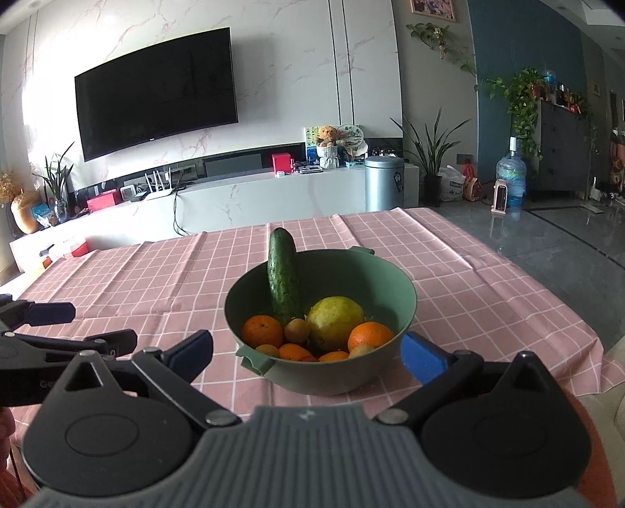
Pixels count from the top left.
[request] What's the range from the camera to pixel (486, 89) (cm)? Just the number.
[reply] 182.9
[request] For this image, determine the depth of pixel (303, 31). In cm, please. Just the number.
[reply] 154.2
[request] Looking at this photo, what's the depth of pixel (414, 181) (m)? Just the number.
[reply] 1.882
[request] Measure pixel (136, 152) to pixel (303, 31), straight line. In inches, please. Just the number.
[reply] 57.3
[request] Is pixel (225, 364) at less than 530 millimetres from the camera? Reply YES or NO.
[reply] YES
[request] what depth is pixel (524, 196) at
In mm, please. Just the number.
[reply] 1934
